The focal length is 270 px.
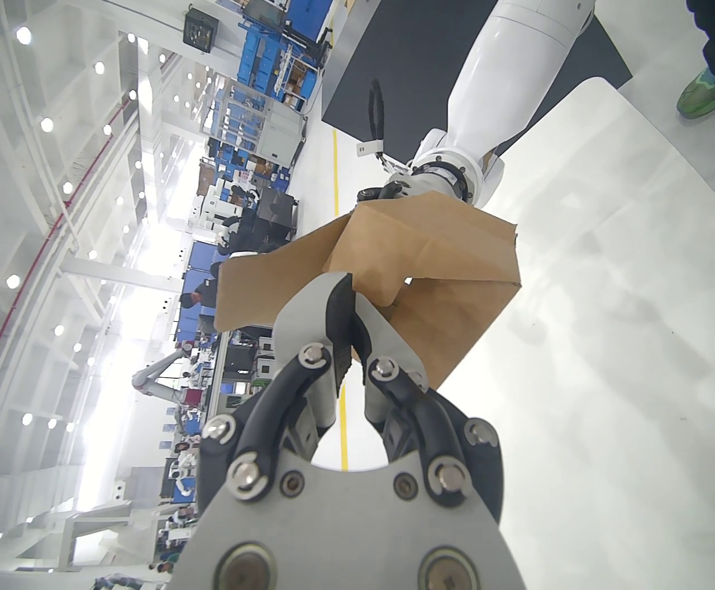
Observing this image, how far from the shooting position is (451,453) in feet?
0.21

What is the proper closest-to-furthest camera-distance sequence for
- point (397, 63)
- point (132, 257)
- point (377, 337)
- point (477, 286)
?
point (377, 337), point (477, 286), point (397, 63), point (132, 257)

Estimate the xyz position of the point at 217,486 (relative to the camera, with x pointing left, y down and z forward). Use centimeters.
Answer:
(3.2, 4.5, 6.2)

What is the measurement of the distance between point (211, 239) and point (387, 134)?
600.1 centimetres

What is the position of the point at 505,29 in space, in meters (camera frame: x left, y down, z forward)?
(-0.135, -0.232, 0.209)

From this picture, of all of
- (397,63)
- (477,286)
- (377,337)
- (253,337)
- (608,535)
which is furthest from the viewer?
(253,337)

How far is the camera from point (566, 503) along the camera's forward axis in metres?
0.33

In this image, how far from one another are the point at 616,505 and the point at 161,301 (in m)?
7.23

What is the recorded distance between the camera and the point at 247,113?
502.2 centimetres

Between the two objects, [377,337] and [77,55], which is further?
[77,55]

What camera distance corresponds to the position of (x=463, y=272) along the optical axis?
0.394 feet

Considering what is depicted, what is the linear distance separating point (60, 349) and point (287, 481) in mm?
7447

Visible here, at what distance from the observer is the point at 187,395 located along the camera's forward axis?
2.82m

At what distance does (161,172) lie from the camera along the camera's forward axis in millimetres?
6275

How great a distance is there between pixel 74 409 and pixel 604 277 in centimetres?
757.4

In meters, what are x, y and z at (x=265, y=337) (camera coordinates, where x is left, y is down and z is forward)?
(1.111, 0.508, 3.532)

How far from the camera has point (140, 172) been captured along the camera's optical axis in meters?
6.17

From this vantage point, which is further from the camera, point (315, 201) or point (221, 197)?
point (221, 197)

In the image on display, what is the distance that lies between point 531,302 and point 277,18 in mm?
6986

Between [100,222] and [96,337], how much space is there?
2.50m

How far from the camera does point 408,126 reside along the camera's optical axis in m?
0.99

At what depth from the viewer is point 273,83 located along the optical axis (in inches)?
208.52

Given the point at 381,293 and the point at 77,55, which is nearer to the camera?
the point at 381,293
